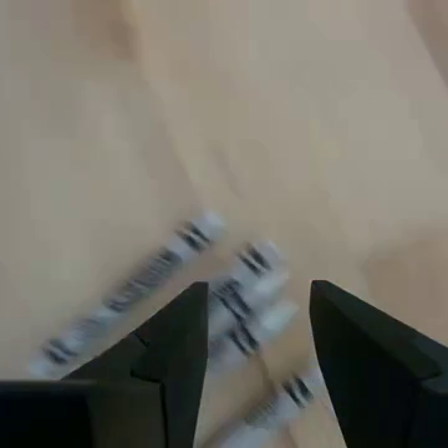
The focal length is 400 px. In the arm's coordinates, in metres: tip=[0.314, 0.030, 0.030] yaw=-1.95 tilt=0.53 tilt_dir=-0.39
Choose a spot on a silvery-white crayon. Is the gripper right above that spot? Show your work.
Silvery-white crayon: at (252, 334)
Where the gripper would land: (256, 295)
Error right in the picture ≈ -0.002 m
Error up in the picture ≈ -0.014 m
Picture right, in the arm's axes = (cos(yaw), sin(yaw)) = (cos(-1.95), sin(-1.95)) = (-0.370, -0.929)
Picture up, in the arm's axes = (-sin(yaw), cos(yaw)) = (0.929, -0.370)
Move = error right × picture right + error up × picture up = -0.002 × (-0.370, -0.929) + (-0.014) × (0.929, -0.370) = (-0.012, 0.007) m
Goal = tip + move = (0.314, 0.030) + (-0.012, 0.007) = (0.302, 0.037) m
Distance to move = √((-0.012)² + 0.007²) = 0.014 m
Lined up (within 0.02 m)? 0.014 < 0.02, so yes
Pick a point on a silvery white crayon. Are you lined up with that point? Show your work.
Silvery white crayon: at (199, 230)
Where the gripper would land: (256, 295)
Error right in the picture ≈ -0.021 m
Error up in the picture ≈ 0.024 m
Picture right, in the arm's axes = (cos(yaw), sin(yaw)) = (cos(-1.95), sin(-1.95)) = (-0.370, -0.929)
Picture up, in the arm's axes = (-sin(yaw), cos(yaw)) = (0.929, -0.370)
Move = error right × picture right + error up × picture up = -0.021 × (-0.370, -0.929) + 0.024 × (0.929, -0.370) = (0.030, 0.011) m
Goal = tip + move = (0.314, 0.030) + (0.030, 0.011) = (0.344, 0.041) m
Distance to move = √(0.030² + 0.011²) = 0.032 m
Lined up (within 0.02 m)? 0.032 ≥ 0.02, so no
